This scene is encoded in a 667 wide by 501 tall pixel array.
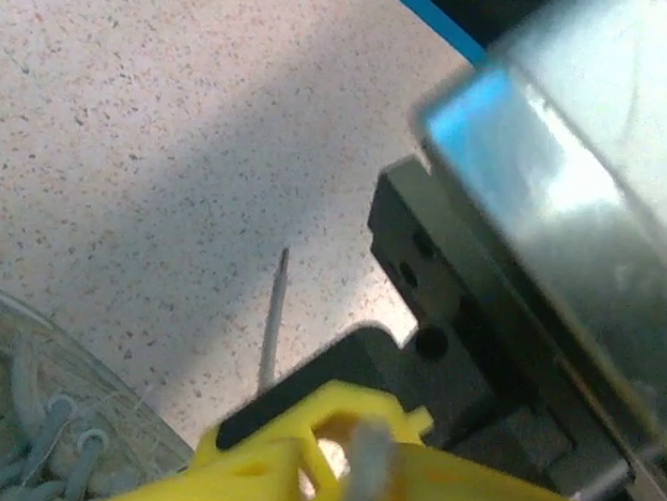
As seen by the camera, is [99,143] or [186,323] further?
[99,143]

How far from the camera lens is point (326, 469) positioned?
0.099m

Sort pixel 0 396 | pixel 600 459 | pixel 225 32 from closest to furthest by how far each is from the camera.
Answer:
pixel 600 459, pixel 0 396, pixel 225 32

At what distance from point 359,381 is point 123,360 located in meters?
0.166

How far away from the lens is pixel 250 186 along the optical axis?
33.5 centimetres

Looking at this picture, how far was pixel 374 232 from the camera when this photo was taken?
0.422 feet

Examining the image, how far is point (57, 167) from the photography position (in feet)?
0.895

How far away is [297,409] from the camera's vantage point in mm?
105

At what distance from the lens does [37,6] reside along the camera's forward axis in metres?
0.319

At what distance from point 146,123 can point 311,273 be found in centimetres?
12.4

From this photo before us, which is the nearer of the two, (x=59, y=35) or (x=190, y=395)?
(x=190, y=395)

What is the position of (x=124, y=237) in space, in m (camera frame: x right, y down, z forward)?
(-0.100, -0.006, 0.272)

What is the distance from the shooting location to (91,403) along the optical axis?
17.7cm

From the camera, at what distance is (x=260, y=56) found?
0.408 meters

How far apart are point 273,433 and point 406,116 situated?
404mm

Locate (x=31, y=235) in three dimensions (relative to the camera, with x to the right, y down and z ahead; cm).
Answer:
(-13.2, -0.6, 24.8)

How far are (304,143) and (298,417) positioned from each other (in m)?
0.296
